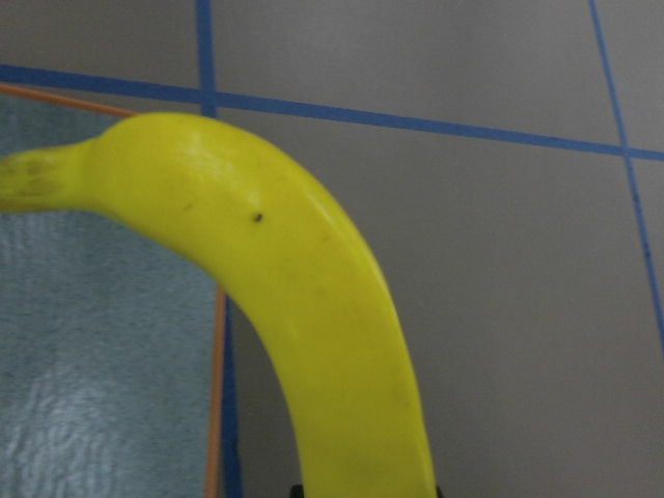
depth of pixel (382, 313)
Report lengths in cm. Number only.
12.5
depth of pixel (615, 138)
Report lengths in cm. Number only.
47.2
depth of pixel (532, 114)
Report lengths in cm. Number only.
42.9
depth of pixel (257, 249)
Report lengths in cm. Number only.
12.2
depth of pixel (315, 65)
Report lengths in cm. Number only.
34.7
